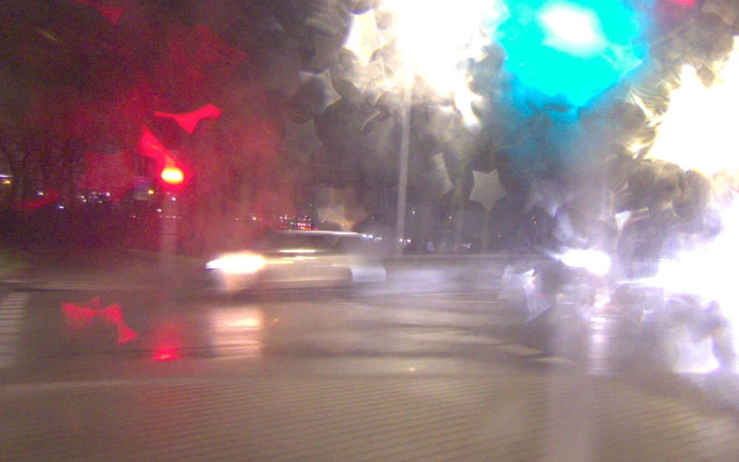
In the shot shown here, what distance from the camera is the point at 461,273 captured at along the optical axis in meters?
18.3

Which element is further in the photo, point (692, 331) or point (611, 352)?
point (692, 331)

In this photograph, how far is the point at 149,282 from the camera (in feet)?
46.2

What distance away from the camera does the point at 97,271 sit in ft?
50.8

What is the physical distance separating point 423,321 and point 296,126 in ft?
44.6

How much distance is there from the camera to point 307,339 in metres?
6.92

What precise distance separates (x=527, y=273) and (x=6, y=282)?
50.5 feet

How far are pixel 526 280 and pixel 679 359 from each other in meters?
9.82

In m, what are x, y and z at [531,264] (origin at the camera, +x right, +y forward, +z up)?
(6.32, 20.69, -1.26)

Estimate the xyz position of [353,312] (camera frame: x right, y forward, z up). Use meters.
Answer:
(-0.25, 9.25, -1.32)

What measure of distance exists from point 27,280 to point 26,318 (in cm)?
623

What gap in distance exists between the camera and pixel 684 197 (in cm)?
3725

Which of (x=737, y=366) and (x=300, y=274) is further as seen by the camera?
(x=300, y=274)

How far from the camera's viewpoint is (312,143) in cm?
4039

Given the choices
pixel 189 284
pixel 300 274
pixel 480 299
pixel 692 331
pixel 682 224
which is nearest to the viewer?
pixel 692 331

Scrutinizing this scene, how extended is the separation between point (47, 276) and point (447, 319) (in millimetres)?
10607

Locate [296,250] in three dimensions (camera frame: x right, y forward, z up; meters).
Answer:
(-1.54, 12.07, -0.43)

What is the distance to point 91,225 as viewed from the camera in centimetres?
3424

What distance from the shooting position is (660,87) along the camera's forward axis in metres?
3.01

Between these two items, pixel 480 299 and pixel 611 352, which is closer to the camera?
pixel 611 352

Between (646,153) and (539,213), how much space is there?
6875 millimetres

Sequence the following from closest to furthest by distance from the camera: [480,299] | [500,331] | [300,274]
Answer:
[500,331]
[480,299]
[300,274]

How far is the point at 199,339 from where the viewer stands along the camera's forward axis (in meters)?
6.72
